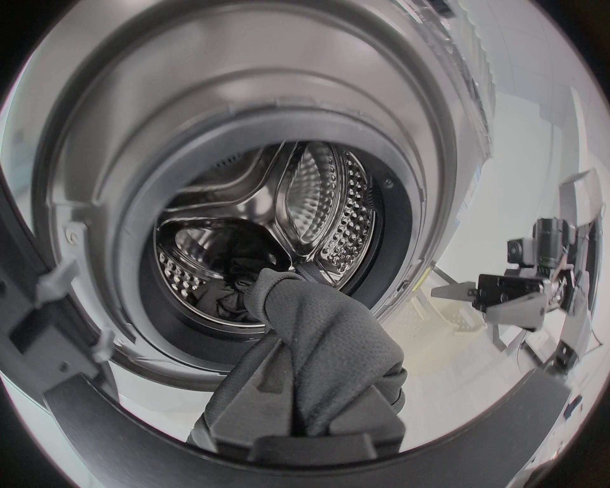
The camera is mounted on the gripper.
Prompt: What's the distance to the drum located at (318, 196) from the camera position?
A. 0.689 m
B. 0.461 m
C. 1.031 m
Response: B

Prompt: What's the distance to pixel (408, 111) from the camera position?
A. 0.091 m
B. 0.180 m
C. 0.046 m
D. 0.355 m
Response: A

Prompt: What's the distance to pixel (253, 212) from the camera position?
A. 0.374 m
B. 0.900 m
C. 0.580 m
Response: A

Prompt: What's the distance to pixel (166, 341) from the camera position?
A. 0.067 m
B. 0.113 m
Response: B

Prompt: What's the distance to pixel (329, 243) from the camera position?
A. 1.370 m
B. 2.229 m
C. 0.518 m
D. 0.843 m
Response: C

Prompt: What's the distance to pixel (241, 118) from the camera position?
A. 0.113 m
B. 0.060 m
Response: B

